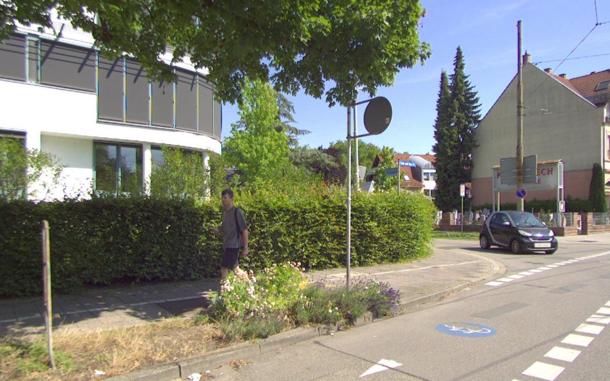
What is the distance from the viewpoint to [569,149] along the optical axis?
40.4m

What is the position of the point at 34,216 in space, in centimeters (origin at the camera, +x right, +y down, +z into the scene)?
(-448, 41, 663)

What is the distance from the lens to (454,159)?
46.9 metres

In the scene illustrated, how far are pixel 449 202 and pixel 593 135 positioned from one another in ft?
46.6

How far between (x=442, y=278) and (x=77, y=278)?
7479 millimetres

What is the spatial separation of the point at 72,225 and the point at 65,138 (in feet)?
30.4

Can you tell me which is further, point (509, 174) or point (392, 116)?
point (509, 174)

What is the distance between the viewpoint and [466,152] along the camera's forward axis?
1862 inches

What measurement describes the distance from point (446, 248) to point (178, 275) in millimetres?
11990

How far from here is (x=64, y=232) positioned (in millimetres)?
6888

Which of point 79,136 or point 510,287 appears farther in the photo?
point 79,136

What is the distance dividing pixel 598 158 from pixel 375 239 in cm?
3600

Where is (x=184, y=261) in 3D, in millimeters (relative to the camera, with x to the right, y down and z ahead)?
(-2456, 1382, 8282)

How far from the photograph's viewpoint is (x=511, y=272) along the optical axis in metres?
10.5

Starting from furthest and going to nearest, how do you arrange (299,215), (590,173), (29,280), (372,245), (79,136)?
(590,173)
(79,136)
(372,245)
(299,215)
(29,280)

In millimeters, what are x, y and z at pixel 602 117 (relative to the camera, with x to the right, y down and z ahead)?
(25719, -6054, 38359)

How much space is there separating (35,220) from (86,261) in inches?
44.0

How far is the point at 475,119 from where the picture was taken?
4804 cm

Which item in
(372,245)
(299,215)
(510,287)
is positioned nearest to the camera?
(510,287)

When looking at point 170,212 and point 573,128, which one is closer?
point 170,212

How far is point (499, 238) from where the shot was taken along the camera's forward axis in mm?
16693

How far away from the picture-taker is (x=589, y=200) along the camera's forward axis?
37726 mm

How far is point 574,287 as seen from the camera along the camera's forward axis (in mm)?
8484
